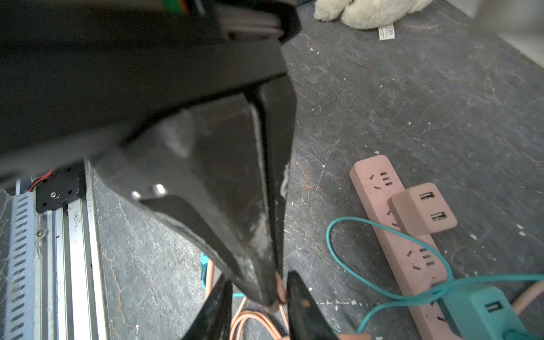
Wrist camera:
wrist camera vertical offset from the tool axis to the teal plug located at <480, 315>
[millimetres]
Down by 70 mm
Exercise: find the lateral displacement from the fingertips to the teal plug located at <480, 315>. [millimetres]
Right by 167 mm
Is it a move to the right to line the TCP up with the pink power strip? (yes/no)
Yes
What advance is still needed to bring the fingertips level with the teal plug located at <480, 315>? [millimetres]
About 23 mm
please estimate depth for the pink power strip
[millimetres]
About 198 mm
